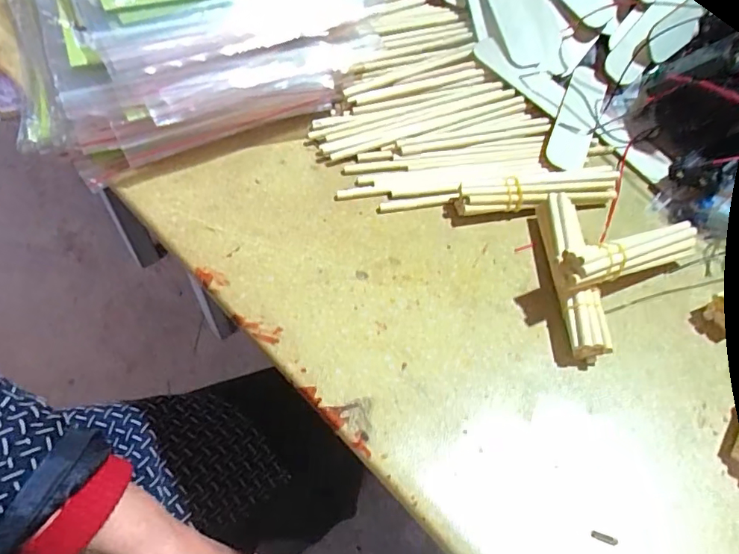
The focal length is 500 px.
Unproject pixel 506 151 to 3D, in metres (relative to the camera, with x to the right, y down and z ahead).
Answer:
(0.094, -0.086, 0.340)

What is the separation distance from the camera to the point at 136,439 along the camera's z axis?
0.38 metres

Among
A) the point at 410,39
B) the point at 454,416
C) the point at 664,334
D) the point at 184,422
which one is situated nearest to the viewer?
the point at 454,416

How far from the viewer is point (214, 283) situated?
0.27m

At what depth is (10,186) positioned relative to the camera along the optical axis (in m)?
1.20

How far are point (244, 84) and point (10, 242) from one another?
112.5cm

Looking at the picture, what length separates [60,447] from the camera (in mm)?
288

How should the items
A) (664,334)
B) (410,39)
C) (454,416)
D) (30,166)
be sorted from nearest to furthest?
(454,416), (664,334), (410,39), (30,166)

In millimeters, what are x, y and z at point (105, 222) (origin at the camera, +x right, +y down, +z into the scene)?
(-603, -124, 1135)

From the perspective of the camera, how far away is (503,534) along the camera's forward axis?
0.21 m

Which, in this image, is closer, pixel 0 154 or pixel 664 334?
pixel 664 334

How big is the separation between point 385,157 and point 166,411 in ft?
0.90

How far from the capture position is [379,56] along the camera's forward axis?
13.94 inches

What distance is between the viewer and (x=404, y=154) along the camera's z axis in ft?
1.10

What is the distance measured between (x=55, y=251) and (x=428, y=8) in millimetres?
1061

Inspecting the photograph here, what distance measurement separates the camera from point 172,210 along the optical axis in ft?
0.97

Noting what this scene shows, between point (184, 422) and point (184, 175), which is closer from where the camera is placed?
point (184, 175)

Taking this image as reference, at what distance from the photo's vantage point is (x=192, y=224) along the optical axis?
0.29 meters

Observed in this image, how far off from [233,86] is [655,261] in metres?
0.26

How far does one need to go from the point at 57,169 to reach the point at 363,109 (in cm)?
112.2

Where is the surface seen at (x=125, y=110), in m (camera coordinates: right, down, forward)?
(-0.138, -0.094, 0.281)

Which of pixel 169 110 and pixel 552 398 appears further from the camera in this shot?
pixel 169 110

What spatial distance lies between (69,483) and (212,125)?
22.4 cm
